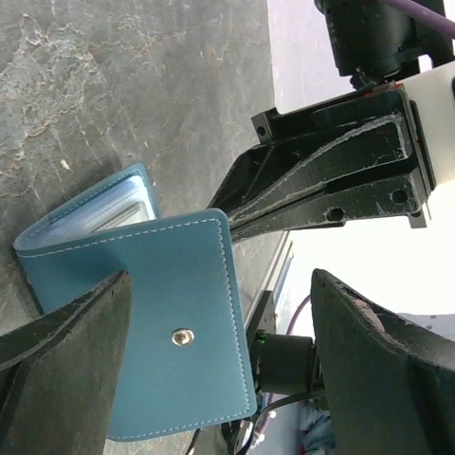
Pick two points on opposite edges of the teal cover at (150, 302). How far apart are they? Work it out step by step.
True size ≈ 12.0 cm
Opposite edges: (97, 184), (207, 426)
Size in the image = √((207 − 97)² + (426 − 184)²) = 266 px
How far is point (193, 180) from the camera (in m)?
0.311
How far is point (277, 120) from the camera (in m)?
0.242
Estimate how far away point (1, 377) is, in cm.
6.1
